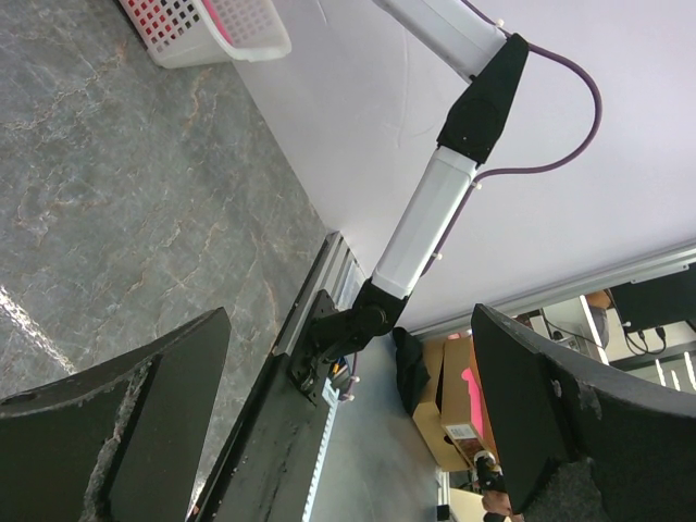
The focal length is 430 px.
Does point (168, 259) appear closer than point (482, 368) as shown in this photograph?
No

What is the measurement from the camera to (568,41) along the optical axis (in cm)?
65.7

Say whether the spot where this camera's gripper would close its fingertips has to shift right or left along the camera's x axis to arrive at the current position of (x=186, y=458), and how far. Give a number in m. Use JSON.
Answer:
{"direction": "left", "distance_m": 0.043}

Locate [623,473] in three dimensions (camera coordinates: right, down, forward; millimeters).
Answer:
(42, 33, 66)

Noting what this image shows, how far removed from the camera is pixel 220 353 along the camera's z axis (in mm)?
138

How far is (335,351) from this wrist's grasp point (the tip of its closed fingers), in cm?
45.8

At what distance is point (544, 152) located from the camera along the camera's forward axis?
745 mm

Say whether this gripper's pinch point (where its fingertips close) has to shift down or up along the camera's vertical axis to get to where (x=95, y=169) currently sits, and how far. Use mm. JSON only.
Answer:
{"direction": "up", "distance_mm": 102}

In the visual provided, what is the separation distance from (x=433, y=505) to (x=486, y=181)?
63.0cm

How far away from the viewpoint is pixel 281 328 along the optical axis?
56.1 cm

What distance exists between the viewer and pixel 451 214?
0.515 m

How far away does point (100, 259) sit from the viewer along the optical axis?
0.351 meters

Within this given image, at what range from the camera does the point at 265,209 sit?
63.6cm

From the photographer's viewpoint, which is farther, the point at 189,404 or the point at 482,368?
the point at 482,368

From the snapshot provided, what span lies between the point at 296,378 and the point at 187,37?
418 millimetres

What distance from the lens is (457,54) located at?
1.542 feet

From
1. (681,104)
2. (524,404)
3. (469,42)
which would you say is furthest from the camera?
(681,104)

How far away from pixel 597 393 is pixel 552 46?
0.739 meters

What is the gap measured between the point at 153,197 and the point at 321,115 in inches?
16.19

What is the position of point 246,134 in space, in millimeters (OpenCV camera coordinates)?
(-169, -200, 664)

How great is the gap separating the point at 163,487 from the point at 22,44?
420 millimetres

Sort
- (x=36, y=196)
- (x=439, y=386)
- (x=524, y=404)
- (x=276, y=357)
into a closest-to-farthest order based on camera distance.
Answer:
(x=524, y=404)
(x=36, y=196)
(x=276, y=357)
(x=439, y=386)

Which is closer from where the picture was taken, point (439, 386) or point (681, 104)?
point (681, 104)

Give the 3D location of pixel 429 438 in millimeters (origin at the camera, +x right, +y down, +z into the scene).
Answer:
(153, 362, 873)

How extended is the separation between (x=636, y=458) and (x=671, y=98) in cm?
82.5

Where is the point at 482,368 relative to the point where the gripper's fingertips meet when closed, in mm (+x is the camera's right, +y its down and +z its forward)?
(44, 16, -10)

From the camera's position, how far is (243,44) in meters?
0.666
